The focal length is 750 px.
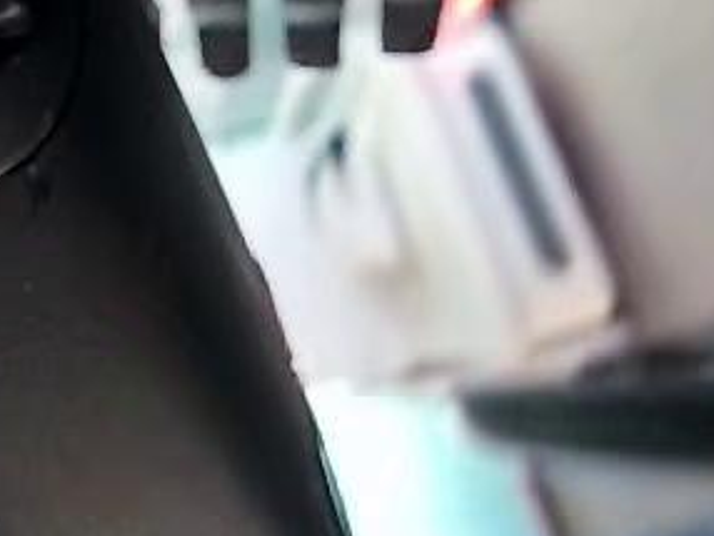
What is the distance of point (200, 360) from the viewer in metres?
0.07

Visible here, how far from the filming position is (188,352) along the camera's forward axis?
69mm

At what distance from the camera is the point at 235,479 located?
7.6 cm

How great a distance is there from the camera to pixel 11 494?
0.226 ft

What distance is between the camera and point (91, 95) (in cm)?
5.6

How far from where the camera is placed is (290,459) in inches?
3.18

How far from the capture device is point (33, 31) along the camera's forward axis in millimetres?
52

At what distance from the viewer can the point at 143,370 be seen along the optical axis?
0.220ft

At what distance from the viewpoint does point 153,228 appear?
0.06 m

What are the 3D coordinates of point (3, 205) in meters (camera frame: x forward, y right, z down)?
(0.055, -0.028, -0.005)
